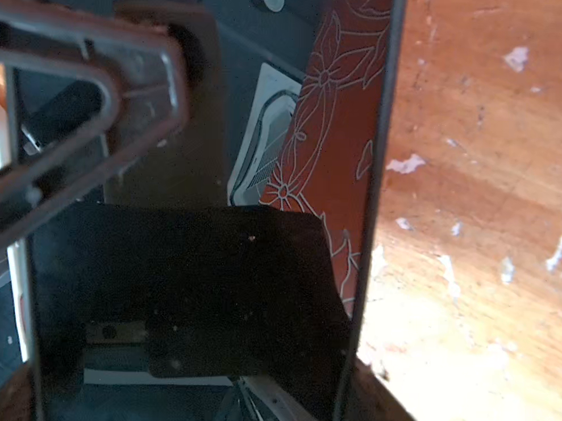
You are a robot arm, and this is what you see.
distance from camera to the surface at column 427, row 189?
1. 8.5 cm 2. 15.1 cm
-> 2. 15.1 cm
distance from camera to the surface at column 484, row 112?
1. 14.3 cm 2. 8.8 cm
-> 1. 14.3 cm
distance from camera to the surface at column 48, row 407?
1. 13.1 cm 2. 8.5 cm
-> 2. 8.5 cm
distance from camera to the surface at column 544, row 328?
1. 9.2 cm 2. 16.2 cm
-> 2. 16.2 cm
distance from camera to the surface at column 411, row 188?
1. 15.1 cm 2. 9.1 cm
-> 1. 15.1 cm
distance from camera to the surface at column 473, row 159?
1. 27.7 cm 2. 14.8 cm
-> 2. 14.8 cm
